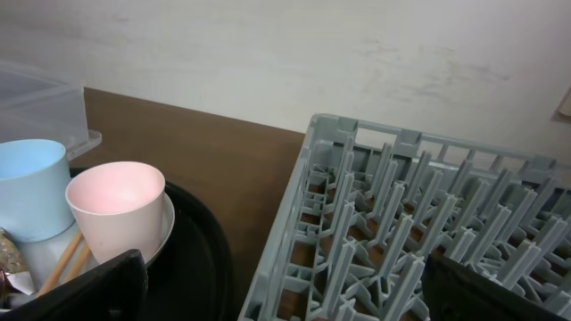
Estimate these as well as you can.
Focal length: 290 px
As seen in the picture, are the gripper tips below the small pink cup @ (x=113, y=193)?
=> yes
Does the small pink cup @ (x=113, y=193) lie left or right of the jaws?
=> left
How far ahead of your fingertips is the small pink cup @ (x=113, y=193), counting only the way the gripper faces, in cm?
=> 16.6 centimetres
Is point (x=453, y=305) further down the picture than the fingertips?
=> yes
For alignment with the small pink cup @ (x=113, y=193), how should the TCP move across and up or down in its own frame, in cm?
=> left 16.4 centimetres, down 7.3 centimetres
